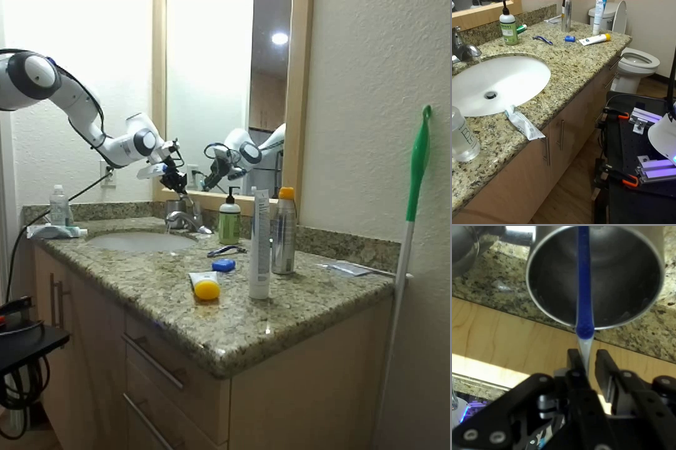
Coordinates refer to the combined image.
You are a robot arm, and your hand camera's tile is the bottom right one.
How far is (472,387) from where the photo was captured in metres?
0.620

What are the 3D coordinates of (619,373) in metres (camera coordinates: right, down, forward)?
(0.032, 0.020, 0.133)

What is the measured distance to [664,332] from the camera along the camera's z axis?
0.846 ft

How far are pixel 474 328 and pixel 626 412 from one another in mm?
139

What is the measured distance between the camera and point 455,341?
18.1 centimetres

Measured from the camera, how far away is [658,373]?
8.84 inches

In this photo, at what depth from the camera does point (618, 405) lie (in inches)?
5.22

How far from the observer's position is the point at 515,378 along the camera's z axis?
0.185 metres

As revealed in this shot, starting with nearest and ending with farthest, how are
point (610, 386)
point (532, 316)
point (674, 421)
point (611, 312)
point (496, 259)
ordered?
point (674, 421), point (610, 386), point (611, 312), point (532, 316), point (496, 259)

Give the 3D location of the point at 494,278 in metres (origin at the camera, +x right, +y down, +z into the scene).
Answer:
(-0.074, -0.064, 0.240)

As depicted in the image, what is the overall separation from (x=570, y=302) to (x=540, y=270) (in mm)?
37

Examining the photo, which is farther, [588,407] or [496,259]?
[496,259]

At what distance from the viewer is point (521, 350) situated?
0.638 feet

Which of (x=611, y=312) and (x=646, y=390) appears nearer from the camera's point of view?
(x=646, y=390)

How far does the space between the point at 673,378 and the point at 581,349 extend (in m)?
0.055

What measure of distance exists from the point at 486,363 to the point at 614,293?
0.113 m

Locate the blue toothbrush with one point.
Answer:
(584, 297)

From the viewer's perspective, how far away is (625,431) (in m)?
0.089
